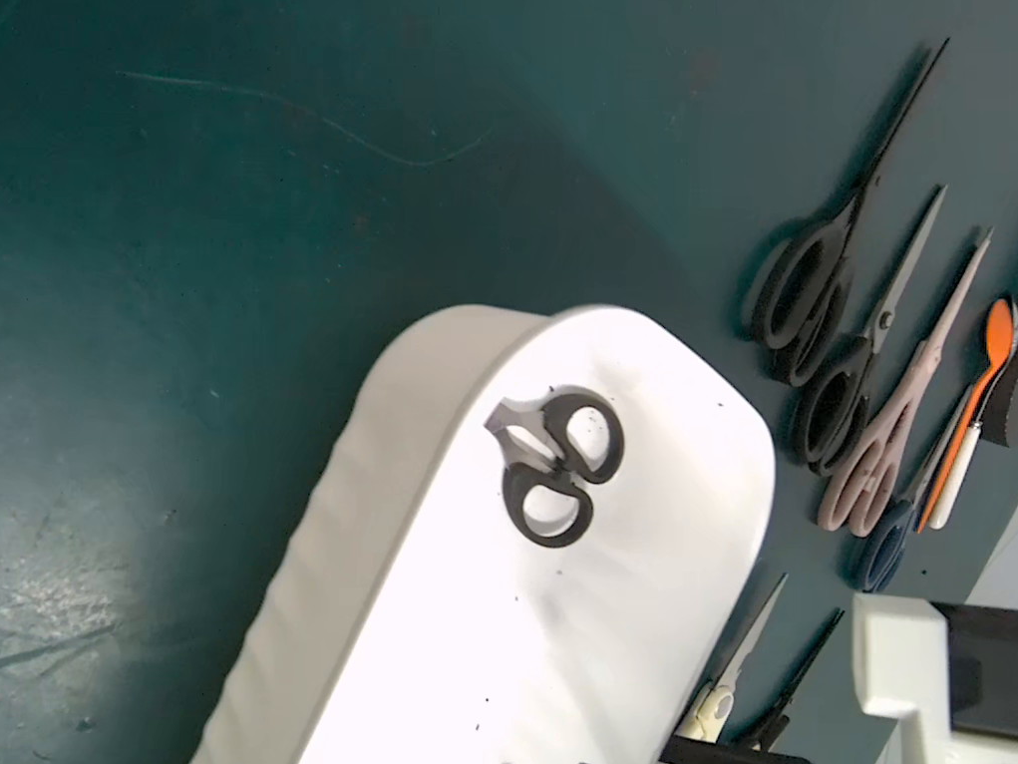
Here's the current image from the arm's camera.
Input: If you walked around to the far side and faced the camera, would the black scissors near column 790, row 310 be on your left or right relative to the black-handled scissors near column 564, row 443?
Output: Left
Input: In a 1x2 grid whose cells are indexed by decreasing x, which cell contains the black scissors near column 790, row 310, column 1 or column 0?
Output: Column 0
